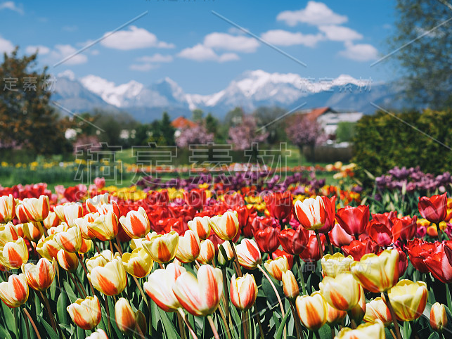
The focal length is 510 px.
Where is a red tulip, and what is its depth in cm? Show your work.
Location: (360, 248)
Endpoints: (343, 251), (377, 245)
Apparent span = √((377 - 343)² + (251 - 245)²) = 35 px
True span ≈ 6.6 cm
Depth = focal length · true span / apparent span = 510 · 6.6 / 35 = 96.2 cm
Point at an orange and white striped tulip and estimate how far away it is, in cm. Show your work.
Location: (199, 290)
Endpoints: (182, 306), (220, 271)
Apparent span = √((220 - 182)² + (306 - 271)²) = 52 px
True span ≈ 7.7 cm
Depth = focal length · true span / apparent span = 510 · 7.7 / 52 = 75.5 cm
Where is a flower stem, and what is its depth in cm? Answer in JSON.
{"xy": [396, 328], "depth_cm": 76.4}
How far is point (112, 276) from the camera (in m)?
0.849
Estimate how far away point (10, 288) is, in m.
0.883
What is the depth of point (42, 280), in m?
0.918
